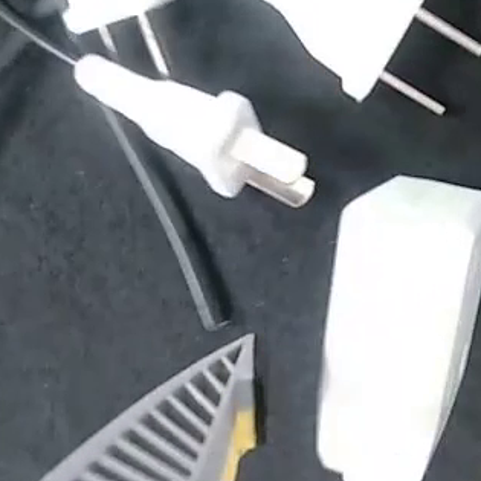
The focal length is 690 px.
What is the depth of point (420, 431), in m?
0.12
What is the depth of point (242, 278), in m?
0.15
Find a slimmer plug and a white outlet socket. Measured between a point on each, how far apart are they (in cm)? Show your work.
Slimmer plug: pixel (193, 129), depth ≈ 13.2 cm
White outlet socket: pixel (405, 329), depth ≈ 11.0 cm
Offset in the image plane ≈ 5.1 cm
Depth offset = 13.2 - 11.0 = 2.2 cm
Total distance = √(offset in the image plane² + depth offset²) = √(5.1² + 2.2²) = 5.6 cm
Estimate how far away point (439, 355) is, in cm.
11.0
